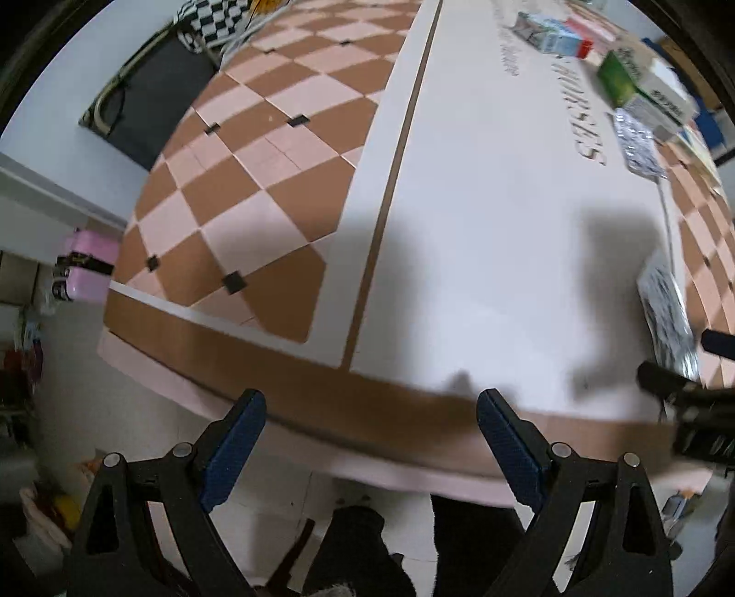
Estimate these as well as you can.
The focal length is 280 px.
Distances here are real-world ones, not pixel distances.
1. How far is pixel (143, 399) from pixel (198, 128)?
111.4 cm
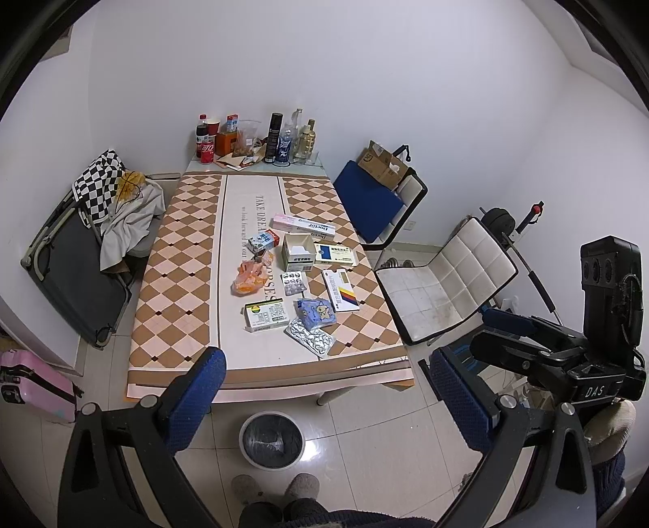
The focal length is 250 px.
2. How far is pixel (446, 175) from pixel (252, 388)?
171.4 cm
